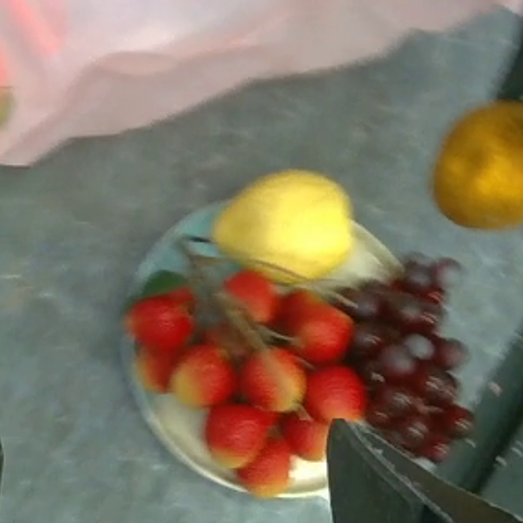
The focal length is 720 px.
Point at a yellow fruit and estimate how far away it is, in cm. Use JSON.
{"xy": [283, 226], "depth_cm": 43.7}
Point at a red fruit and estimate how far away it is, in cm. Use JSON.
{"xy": [239, 428], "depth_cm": 41.6}
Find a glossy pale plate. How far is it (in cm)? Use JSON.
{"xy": [178, 426], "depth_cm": 47.0}
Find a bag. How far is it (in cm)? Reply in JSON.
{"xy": [100, 19], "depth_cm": 38.8}
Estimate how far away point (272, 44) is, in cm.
42.1
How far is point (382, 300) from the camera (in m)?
0.45
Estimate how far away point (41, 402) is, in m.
0.47
